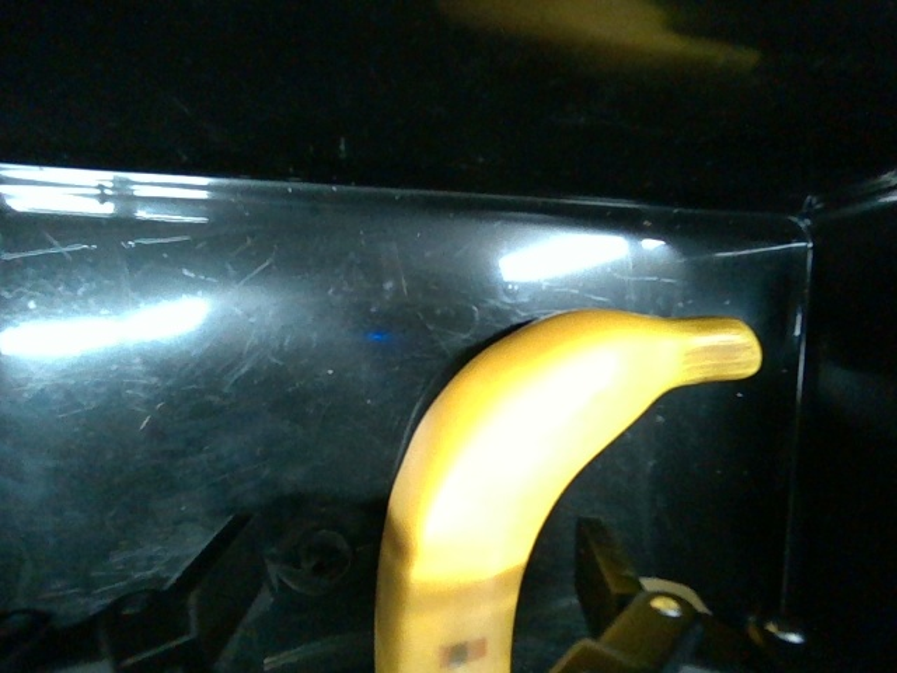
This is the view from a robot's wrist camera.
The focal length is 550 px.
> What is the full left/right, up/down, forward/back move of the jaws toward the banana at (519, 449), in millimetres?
Right 26 mm; up 40 mm; back 34 mm
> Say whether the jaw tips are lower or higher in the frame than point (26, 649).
Higher
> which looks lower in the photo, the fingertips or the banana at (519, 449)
The fingertips
